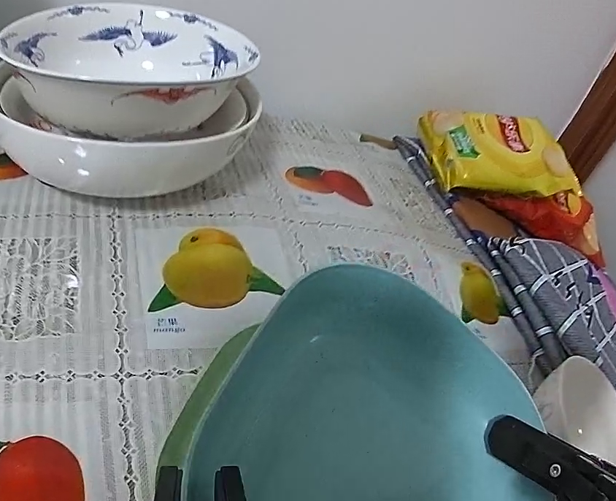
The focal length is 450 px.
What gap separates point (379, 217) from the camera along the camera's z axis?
1.290 ft

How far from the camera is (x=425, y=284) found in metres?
0.354

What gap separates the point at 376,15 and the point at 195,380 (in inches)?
16.36

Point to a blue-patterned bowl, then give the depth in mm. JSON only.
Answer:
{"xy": [124, 56], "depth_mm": 336}

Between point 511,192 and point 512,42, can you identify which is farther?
point 512,42

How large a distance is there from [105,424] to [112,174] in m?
0.141

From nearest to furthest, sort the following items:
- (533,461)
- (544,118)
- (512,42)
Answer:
(533,461) < (512,42) < (544,118)

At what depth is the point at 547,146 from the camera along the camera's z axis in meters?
0.459

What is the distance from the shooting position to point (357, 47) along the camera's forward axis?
45.7 centimetres

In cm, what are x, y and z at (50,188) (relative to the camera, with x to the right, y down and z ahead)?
(-17.2, -5.2, 27.4)

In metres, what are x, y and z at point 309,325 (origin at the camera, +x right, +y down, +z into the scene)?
(0.000, 0.026, 0.158)

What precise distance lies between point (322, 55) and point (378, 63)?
6.9 centimetres

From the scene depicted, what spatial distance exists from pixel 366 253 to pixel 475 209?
0.205 m

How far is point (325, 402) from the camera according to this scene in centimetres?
15.4

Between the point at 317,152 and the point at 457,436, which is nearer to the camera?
the point at 457,436

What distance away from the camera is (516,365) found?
344 mm

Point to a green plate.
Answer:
(204, 399)

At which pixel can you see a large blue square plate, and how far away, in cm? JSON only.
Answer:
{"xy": [357, 450], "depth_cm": 15.2}

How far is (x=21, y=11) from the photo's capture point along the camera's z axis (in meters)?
0.295

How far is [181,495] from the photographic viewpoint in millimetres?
89
